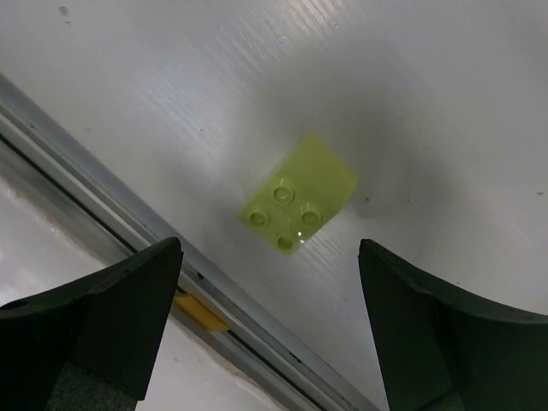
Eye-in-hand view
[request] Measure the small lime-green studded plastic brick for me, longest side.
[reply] 0.048 metres
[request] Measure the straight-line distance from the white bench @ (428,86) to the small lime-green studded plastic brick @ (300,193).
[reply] 0.069 metres
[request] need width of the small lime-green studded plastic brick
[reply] 0.031 metres
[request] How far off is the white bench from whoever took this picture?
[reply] 0.138 metres
